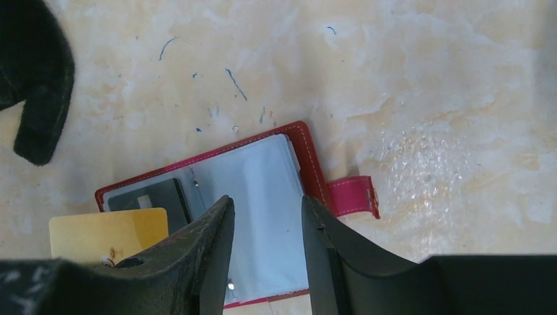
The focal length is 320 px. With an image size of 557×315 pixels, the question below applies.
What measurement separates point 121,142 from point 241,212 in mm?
101

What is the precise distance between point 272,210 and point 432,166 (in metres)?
0.096

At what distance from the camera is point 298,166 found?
0.618ft

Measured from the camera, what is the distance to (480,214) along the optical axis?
0.177 meters

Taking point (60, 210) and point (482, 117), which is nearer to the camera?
point (482, 117)

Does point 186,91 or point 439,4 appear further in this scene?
point 186,91

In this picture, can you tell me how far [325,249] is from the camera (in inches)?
3.33

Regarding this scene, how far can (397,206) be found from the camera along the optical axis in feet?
0.609

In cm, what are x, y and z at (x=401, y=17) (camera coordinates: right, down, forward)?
(6.9, -7.9, 17.6)

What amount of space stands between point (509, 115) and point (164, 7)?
0.217 meters

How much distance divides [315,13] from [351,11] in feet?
0.068

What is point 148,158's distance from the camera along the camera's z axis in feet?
0.713

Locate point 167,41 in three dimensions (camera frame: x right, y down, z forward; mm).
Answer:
(-73, -77, 207)

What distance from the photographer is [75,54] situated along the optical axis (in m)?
0.223

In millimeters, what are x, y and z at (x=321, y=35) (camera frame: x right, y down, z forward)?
(26, -72, 186)

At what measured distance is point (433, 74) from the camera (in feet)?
0.575

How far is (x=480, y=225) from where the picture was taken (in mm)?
177

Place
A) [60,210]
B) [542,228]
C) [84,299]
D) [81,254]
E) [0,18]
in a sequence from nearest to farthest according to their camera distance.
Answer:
[84,299], [81,254], [542,228], [0,18], [60,210]

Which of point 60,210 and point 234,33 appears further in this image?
point 60,210

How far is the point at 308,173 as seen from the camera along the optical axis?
19.1 cm

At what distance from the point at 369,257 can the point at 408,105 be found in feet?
0.420

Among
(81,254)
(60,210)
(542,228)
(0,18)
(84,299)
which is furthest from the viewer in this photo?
(60,210)

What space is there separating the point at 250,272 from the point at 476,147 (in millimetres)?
152
